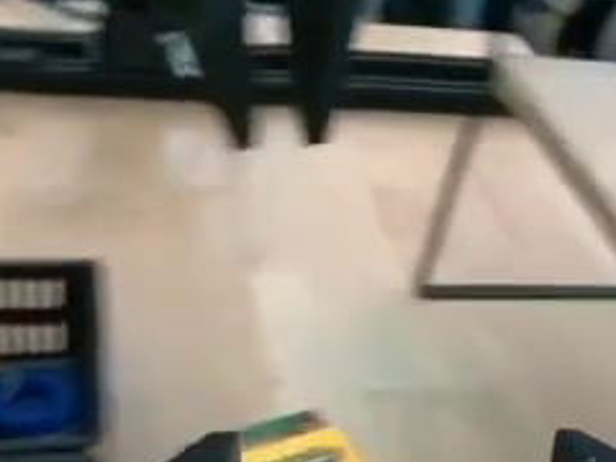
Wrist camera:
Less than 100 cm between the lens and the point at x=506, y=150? yep
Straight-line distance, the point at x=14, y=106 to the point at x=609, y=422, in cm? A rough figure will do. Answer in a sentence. The 3D distance between the point at x=14, y=106 and the point at x=609, y=422 comes to 45 cm.
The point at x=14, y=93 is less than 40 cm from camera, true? nope
